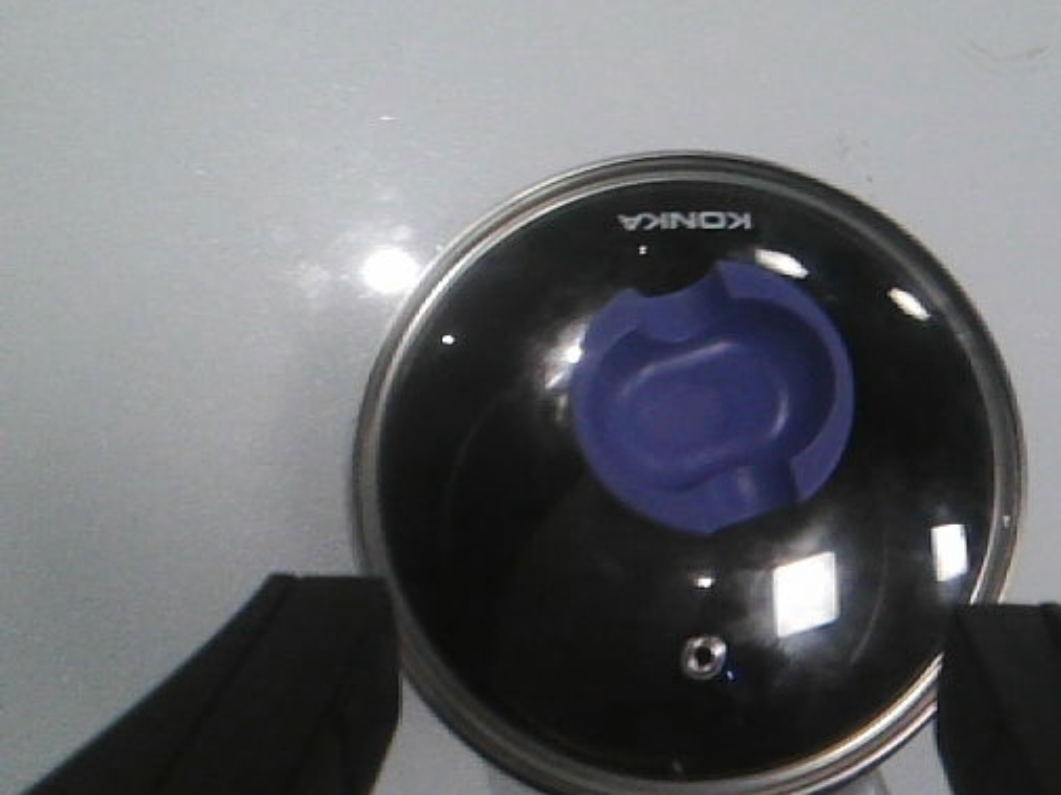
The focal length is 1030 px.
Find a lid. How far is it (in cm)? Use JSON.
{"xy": [686, 466], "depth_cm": 21.2}
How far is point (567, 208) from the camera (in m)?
0.284
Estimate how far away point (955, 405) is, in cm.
26.8
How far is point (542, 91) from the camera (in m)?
0.395
